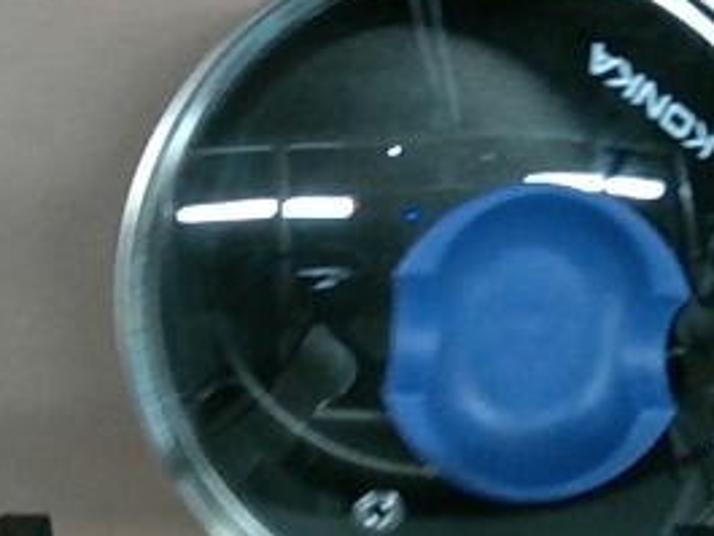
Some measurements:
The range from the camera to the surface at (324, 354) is 24 centimetres.
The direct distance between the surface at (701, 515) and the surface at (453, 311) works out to 9 centimetres.
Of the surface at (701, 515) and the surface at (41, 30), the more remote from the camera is the surface at (41, 30).
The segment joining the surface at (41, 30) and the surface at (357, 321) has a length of 15 centimetres.
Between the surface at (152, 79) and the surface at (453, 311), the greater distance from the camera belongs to the surface at (152, 79).
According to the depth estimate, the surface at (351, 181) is 24 centimetres from the camera.
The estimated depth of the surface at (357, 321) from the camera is 24 centimetres.
